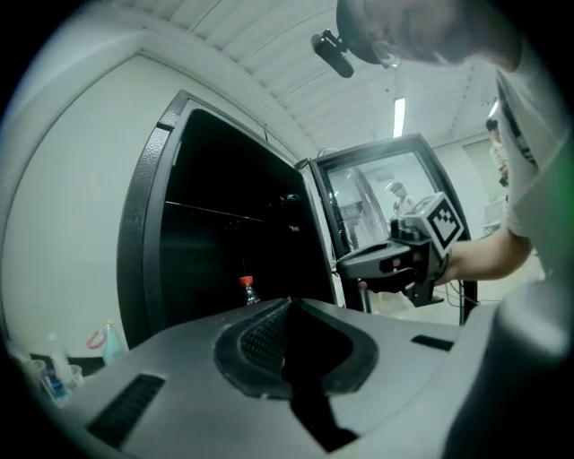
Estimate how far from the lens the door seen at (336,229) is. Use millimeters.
345 mm
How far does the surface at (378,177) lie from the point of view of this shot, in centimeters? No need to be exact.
39 cm
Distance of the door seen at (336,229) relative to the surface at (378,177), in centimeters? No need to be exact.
25 cm
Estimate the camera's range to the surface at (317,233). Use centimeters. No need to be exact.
37 cm
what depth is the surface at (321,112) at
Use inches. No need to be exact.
80 in
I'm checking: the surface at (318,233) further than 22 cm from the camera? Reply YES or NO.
YES
